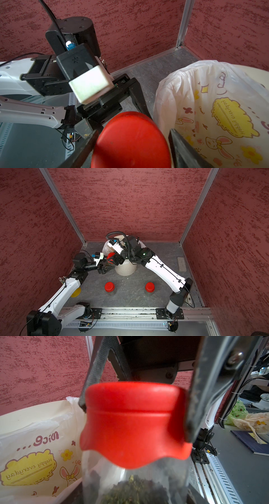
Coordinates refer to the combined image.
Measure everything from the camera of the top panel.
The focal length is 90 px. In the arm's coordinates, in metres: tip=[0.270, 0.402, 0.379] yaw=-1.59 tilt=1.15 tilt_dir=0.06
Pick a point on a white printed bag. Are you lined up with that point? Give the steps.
White printed bag: pixel (218, 109)
Going straight down, the gripper lands at: (133, 135)
Error right in the image: about 0.197 m
Error up in the image: about 0.085 m
Image right, in the arm's axes = (cos(yaw), sin(yaw)) = (cos(-1.59), sin(-1.59)) = (-0.019, -1.000)
Image up, in the arm's axes = (-sin(yaw), cos(yaw)) = (1.000, -0.019)
Move = error right * image right + error up * image up = 0.197 * (-0.019, -1.000) + 0.085 * (1.000, -0.019) = (0.081, -0.199) m
New position = tip + move = (0.270, 0.402) + (0.081, -0.199) = (0.351, 0.203) m
Length of the move = sqrt(0.081^2 + (-0.199)^2) = 0.215 m
Lined up (within 0.02 m)? 0.215 >= 0.02, so no
